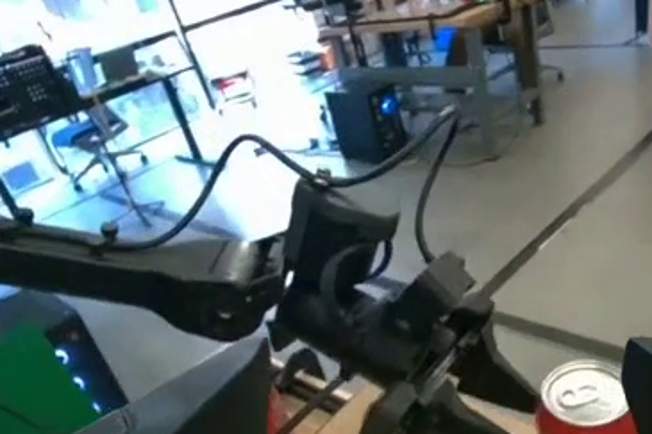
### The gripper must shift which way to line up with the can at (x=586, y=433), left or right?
Right

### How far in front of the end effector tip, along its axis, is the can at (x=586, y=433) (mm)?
Approx. 187 millimeters

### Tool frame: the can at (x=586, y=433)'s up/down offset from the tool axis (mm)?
Down by 152 millimeters

